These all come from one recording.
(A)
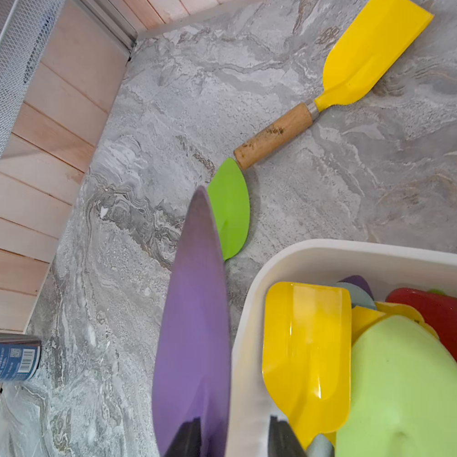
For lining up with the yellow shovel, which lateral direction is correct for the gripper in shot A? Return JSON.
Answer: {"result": "right"}
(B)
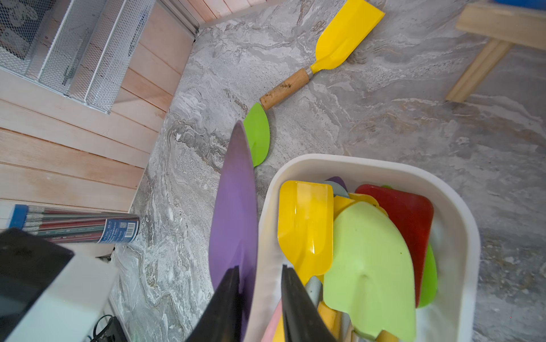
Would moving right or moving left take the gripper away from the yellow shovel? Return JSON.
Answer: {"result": "left"}
